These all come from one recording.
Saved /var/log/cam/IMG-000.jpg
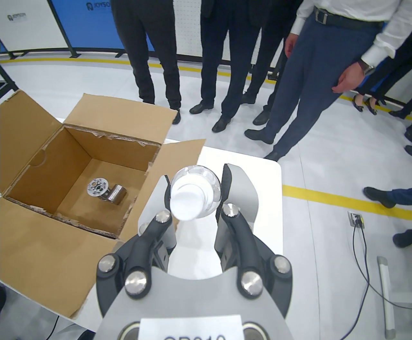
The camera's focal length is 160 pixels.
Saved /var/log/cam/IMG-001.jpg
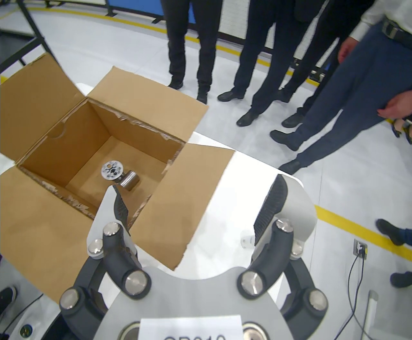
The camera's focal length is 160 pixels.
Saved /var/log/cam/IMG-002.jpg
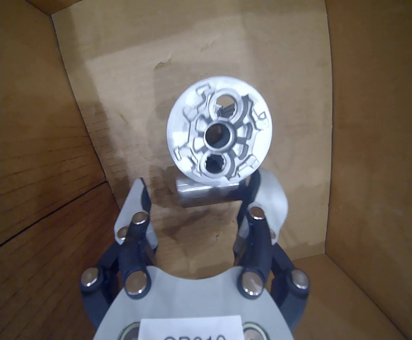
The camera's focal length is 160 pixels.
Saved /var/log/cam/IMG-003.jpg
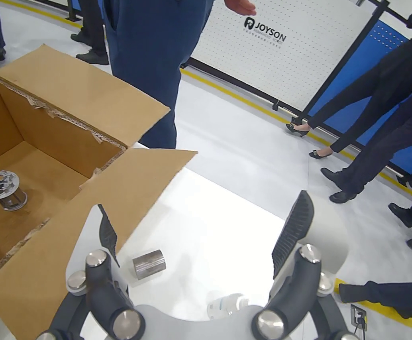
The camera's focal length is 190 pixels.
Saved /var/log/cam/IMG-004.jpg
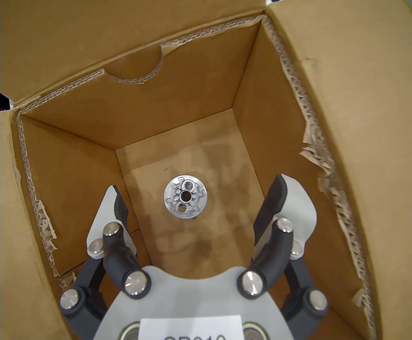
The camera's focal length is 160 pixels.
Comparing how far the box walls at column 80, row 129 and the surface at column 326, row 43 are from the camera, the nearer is the surface at column 326, row 43.
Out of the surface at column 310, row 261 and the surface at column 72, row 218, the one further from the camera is the surface at column 310, row 261.
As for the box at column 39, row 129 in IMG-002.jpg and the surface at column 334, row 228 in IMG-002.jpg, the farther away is the surface at column 334, row 228 in IMG-002.jpg.
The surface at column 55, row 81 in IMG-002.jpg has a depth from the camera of 104 millimetres.
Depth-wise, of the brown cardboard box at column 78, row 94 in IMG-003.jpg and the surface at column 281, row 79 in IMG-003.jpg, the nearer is the brown cardboard box at column 78, row 94 in IMG-003.jpg.
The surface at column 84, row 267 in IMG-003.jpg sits 77 millimetres from the camera.
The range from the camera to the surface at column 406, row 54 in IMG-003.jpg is 1086 millimetres.
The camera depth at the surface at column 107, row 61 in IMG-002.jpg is 114 millimetres.
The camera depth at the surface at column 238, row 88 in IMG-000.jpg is 1206 millimetres.
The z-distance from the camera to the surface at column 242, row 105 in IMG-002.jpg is 76 millimetres.
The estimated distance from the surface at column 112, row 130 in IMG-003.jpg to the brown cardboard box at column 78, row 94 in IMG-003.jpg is 100 millimetres.
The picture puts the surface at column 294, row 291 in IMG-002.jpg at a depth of 61 millimetres.
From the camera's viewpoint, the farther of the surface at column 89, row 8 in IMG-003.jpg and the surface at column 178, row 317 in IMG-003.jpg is the surface at column 89, row 8 in IMG-003.jpg.
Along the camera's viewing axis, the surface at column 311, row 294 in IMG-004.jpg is 61 millimetres out.
